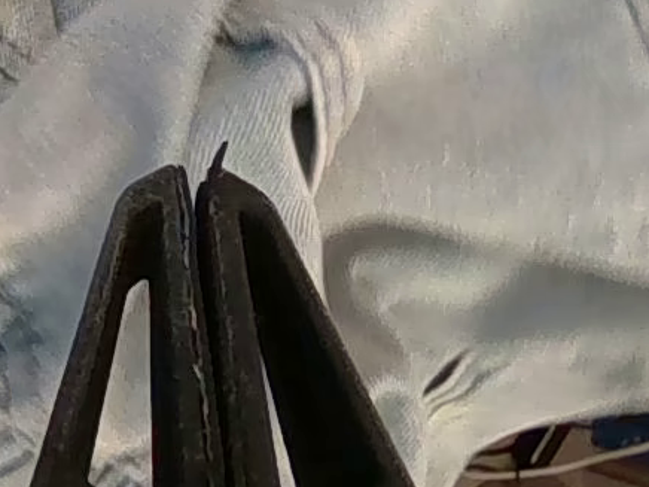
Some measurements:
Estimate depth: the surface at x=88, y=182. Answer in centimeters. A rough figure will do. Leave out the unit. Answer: 16
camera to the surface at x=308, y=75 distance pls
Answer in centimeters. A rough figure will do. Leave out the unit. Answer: 17
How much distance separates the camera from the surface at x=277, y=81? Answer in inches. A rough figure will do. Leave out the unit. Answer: 7
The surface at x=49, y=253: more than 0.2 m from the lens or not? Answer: Nope
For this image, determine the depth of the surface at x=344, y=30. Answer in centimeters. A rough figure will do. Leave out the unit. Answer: 18
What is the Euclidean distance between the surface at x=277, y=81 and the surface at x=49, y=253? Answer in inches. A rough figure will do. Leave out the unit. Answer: 2
